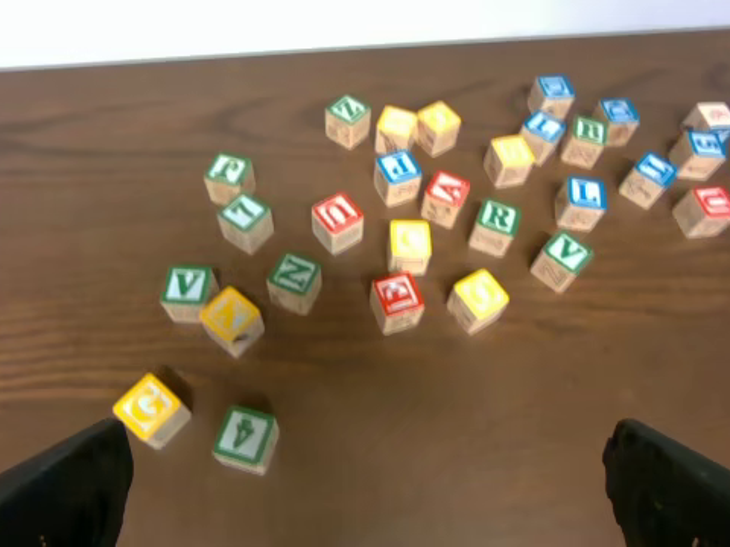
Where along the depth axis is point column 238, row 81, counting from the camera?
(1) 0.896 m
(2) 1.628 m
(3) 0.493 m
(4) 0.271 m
(3) 0.493 m
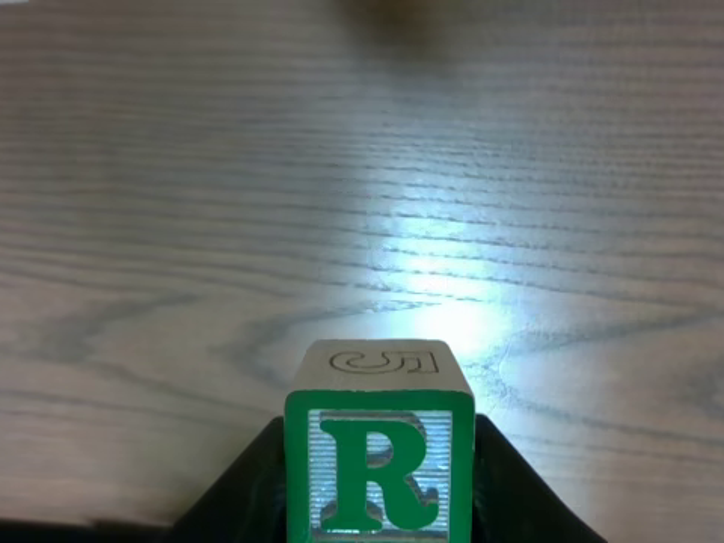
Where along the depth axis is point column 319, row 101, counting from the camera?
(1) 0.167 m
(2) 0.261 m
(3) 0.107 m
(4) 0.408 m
(1) 0.167 m
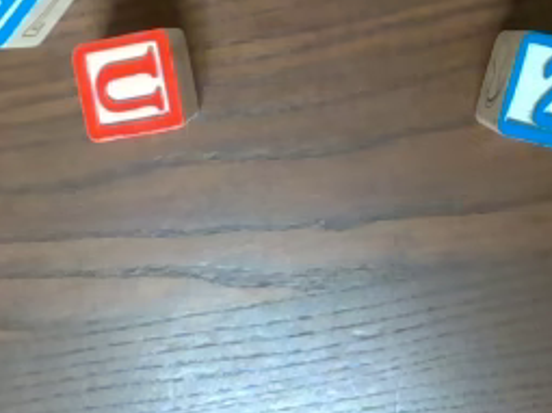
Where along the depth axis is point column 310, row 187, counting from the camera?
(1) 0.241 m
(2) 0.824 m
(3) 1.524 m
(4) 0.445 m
(1) 0.241 m
